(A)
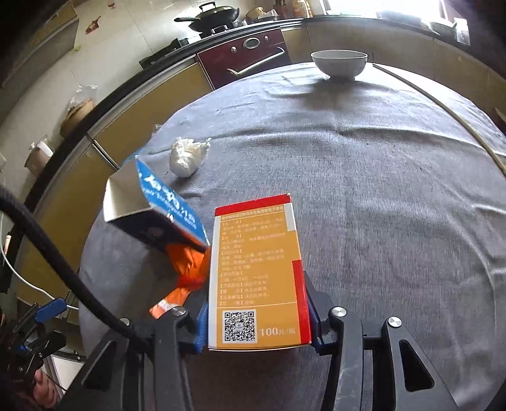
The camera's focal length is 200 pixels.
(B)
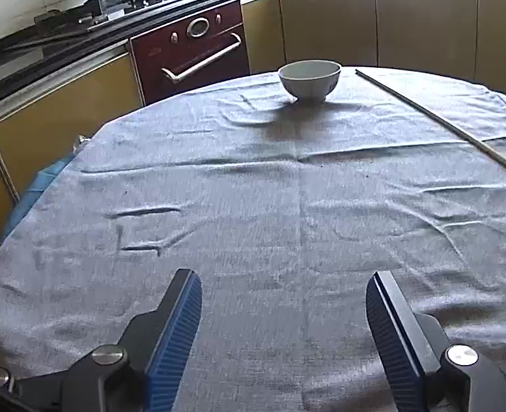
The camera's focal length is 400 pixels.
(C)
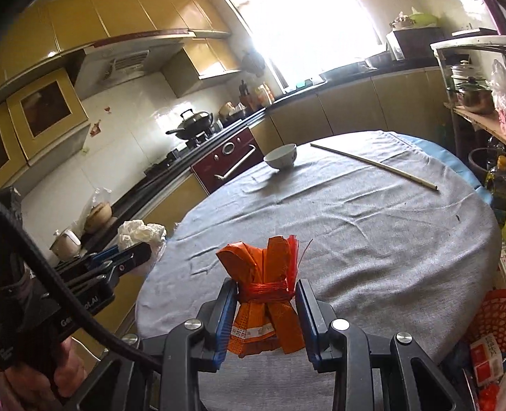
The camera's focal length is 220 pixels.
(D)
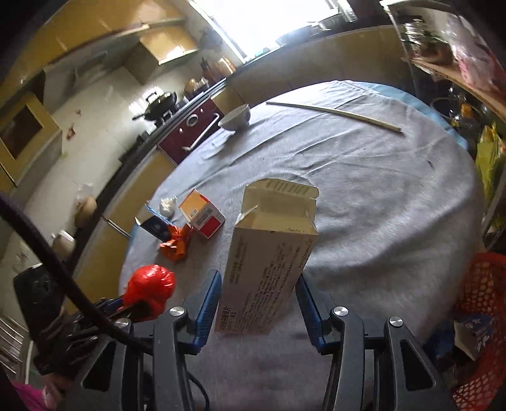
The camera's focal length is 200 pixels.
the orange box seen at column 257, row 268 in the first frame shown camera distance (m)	0.09
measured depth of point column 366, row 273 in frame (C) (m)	0.24
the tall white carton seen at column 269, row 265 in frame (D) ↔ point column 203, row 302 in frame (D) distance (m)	0.04
